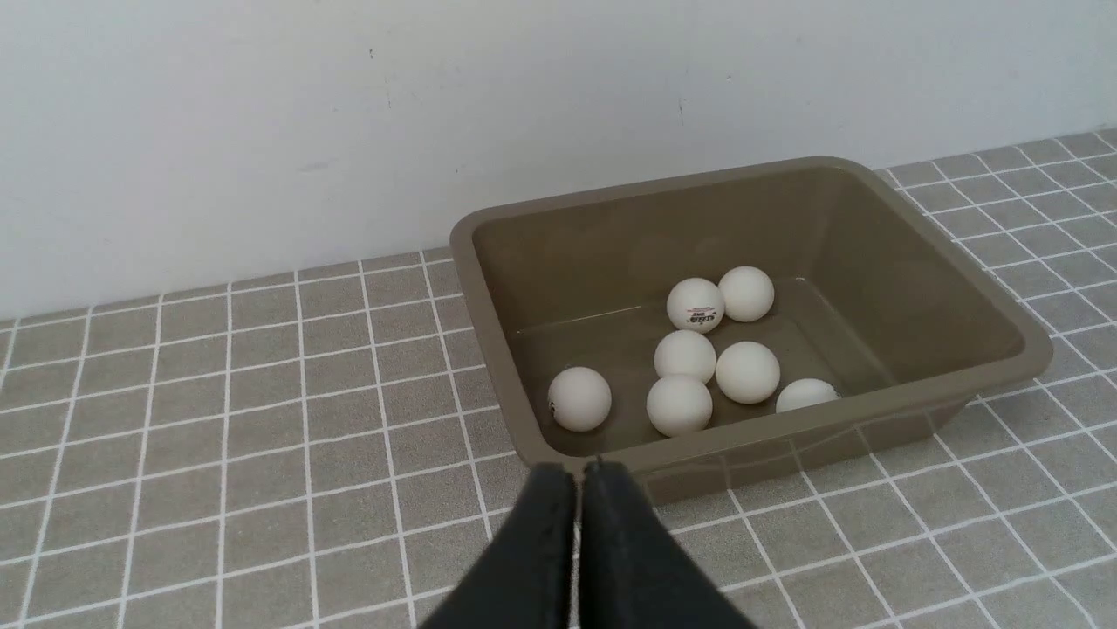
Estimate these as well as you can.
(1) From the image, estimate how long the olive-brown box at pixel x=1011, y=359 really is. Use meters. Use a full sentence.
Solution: The overall length of the olive-brown box at pixel x=1011, y=359 works out to 0.299 meters.
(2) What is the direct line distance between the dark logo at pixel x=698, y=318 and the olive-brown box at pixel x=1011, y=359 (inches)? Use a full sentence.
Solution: In the real scene, the dark logo at pixel x=698, y=318 and the olive-brown box at pixel x=1011, y=359 are separated by 7.7 inches, point to point.
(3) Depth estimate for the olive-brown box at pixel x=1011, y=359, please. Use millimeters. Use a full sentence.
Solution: The olive-brown box at pixel x=1011, y=359 sits 414 millimeters from the camera.
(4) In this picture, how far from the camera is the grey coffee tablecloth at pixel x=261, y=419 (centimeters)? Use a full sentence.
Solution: The z-distance from the camera to the grey coffee tablecloth at pixel x=261, y=419 is 49.6 centimeters.
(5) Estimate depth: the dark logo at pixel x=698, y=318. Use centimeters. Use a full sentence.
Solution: The dark logo at pixel x=698, y=318 lies at roughly 54.7 centimeters from the camera.
